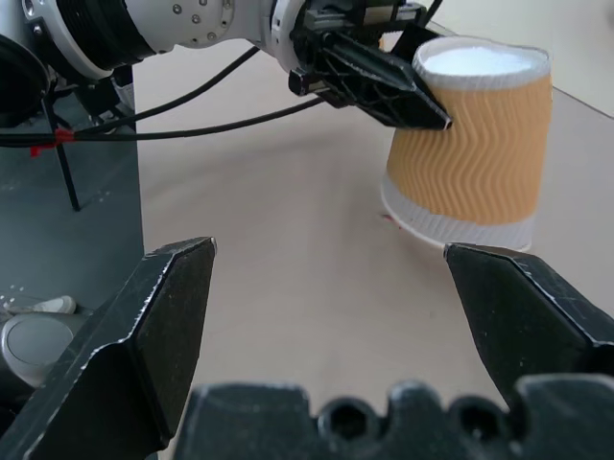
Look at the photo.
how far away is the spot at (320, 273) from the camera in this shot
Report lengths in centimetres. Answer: 24.0
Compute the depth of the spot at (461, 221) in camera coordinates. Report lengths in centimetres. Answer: 18.6
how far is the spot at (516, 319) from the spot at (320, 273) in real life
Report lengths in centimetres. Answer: 17.2
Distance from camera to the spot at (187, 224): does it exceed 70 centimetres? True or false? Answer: false
